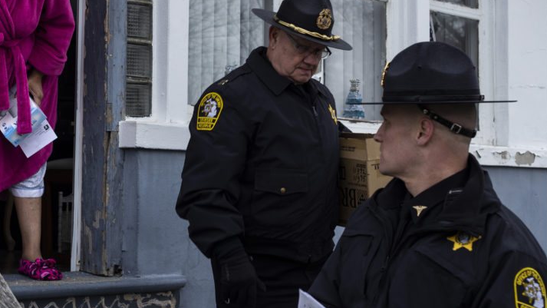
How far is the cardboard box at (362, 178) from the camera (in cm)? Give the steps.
Edge pixels: (344, 132), (344, 225)
Actual span ≈ 37.2 cm
Apparent span = 225 - 132 = 93 px
Focal length ≈ 880 px
Depth = focal length * actual span / apparent span = 880 * 37.2 / 93 = 352.0 cm
